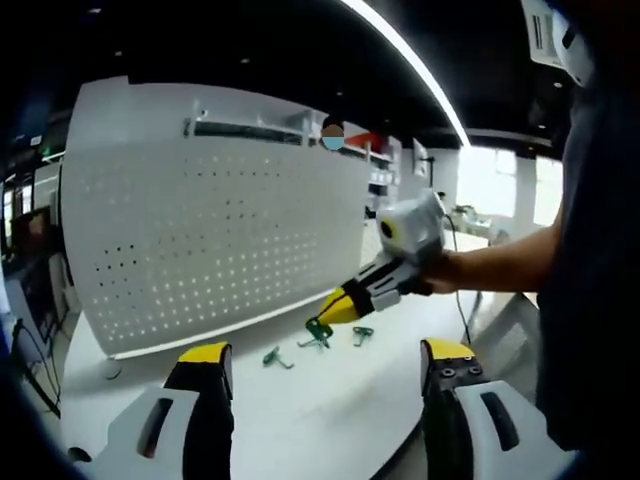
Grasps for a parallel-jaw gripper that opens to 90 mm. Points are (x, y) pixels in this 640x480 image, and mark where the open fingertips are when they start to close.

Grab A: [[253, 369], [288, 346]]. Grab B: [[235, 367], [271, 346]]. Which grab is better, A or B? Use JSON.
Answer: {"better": "A", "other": "misses"}

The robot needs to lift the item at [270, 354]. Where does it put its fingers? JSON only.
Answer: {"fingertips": [[262, 351], [281, 364]]}

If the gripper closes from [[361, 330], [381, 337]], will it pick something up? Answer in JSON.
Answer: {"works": false, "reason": "finger_hits_object"}

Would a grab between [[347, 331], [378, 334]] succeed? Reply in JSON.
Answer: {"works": true}

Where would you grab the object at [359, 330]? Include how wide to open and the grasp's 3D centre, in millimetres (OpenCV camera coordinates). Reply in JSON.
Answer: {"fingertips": [[344, 330], [381, 336]], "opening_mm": 79, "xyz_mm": [80, 182, 405]}

